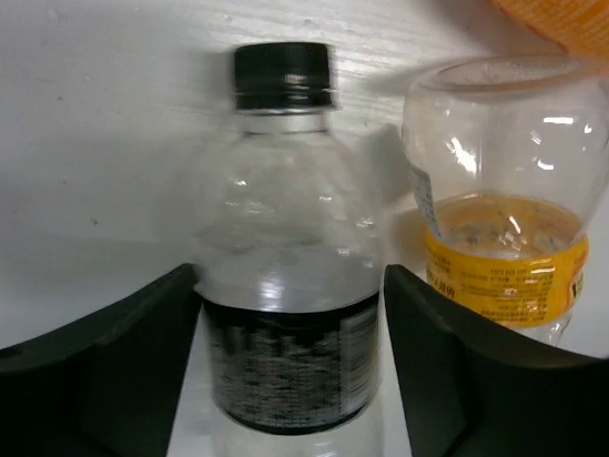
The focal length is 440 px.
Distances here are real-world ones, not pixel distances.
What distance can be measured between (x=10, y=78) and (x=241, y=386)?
114mm

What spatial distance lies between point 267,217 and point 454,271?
0.061 m

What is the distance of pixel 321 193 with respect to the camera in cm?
12.0

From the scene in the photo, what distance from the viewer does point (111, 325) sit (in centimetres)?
9.2

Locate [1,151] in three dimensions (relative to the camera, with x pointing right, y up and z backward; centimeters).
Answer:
(-9.3, 2.4, -13.3)

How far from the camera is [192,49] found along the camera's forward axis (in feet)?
0.452

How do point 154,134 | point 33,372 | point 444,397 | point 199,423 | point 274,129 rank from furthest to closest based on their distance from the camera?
point 199,423, point 154,134, point 274,129, point 444,397, point 33,372

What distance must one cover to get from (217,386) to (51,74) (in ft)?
0.355

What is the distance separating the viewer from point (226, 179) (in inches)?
4.90

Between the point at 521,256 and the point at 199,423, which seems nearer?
the point at 521,256

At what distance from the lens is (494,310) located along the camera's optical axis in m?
0.137

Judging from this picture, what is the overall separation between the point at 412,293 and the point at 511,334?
0.099ft

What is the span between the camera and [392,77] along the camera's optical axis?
0.158 metres

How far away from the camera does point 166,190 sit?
0.150m

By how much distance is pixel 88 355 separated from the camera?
7.6 centimetres

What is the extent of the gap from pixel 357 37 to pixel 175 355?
120 mm

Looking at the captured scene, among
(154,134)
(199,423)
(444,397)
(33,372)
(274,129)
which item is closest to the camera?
(33,372)

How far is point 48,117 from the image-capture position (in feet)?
0.437

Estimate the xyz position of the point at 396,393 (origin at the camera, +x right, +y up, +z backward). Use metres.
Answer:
(0.045, -0.080, -0.210)

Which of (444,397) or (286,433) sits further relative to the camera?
(286,433)

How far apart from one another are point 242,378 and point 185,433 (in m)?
0.079

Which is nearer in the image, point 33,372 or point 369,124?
point 33,372

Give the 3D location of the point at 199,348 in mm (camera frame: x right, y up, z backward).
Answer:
(-42, -48, -173)
